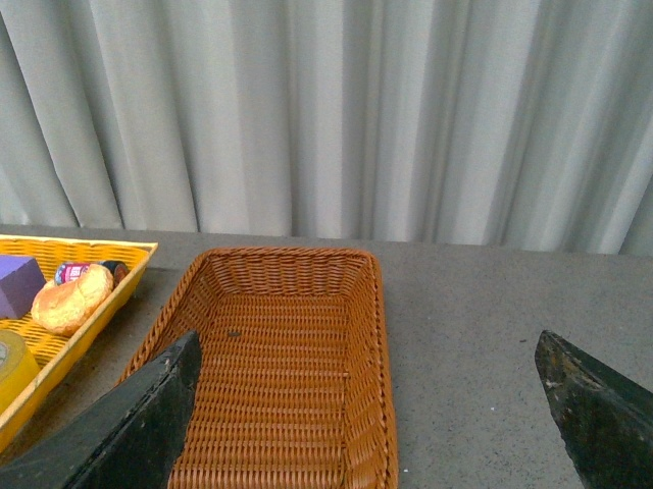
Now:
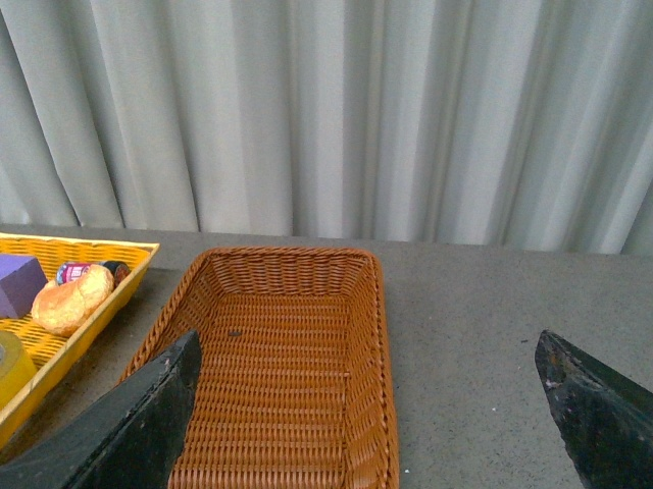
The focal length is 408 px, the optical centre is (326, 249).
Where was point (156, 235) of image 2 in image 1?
[155, 236]
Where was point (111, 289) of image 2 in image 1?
[111, 289]
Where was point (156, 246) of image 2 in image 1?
[154, 245]
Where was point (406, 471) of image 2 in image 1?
[405, 470]
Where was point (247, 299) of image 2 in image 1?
[246, 299]
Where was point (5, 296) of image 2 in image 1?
[4, 297]
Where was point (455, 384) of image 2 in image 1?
[454, 384]
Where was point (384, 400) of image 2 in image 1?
[383, 400]
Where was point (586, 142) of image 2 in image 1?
[584, 142]
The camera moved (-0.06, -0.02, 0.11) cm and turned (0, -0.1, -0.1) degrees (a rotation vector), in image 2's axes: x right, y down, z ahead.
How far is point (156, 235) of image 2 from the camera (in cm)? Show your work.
Match in image 1: (155, 236)
Lens distortion: small
Corrected for the turn = (155, 236) rotated by (0, 0.1, 0.1) degrees = (156, 236)
Parallax in y = 236 - 235 = 1 px, too small to triangulate
Depth by eye ~ 73.3 cm
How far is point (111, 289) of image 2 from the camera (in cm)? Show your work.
Match in image 1: (111, 289)
Lens distortion: small
Corrected for the turn = (111, 289) rotated by (0, 0.1, 0.1) degrees = (112, 289)
Parallax in x = 112 - 111 = 1 px, too small to triangulate
Depth by eye ~ 49.9 cm
